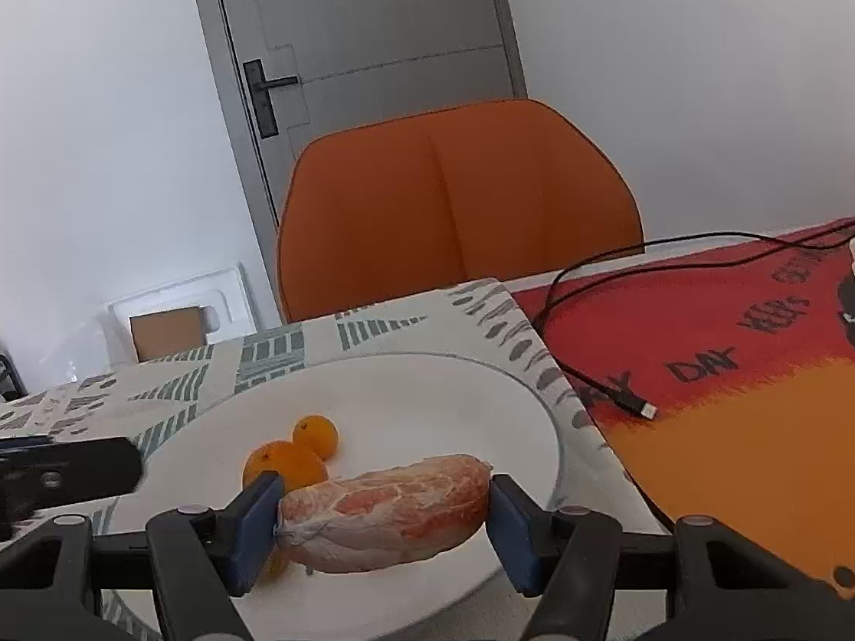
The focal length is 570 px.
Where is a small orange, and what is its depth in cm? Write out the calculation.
Location: (314, 430)
Opposite edges: (298, 422), (337, 446)
Size in pixels = sqrt((337 - 298)^2 + (446 - 422)^2) = 46 px
Physical size: about 2.4 cm
Depth = focal length * physical size / size in pixels = 570 * 2.4 / 46 = 29.7 cm
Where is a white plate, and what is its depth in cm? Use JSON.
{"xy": [399, 410], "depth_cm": 30.5}
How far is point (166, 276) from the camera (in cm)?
167.3
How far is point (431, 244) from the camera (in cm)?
75.0
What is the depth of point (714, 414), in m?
0.273
